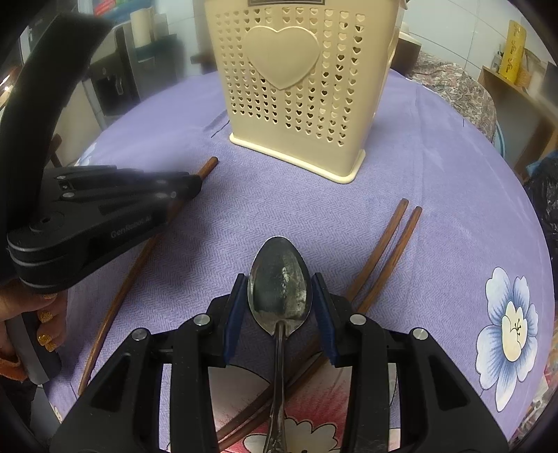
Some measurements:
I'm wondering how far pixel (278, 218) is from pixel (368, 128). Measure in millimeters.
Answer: Roughly 94 millimeters
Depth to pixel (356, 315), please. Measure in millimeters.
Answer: Roughly 77 millimeters
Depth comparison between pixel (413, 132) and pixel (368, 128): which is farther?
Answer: Pixel (413, 132)
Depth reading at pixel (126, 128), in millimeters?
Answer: Roughly 251 millimeters
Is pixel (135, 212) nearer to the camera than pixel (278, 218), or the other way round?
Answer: Pixel (135, 212)
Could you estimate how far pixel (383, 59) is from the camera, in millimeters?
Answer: Roughly 83 millimeters
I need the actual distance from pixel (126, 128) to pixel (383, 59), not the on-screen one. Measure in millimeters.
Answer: Roughly 351 millimeters
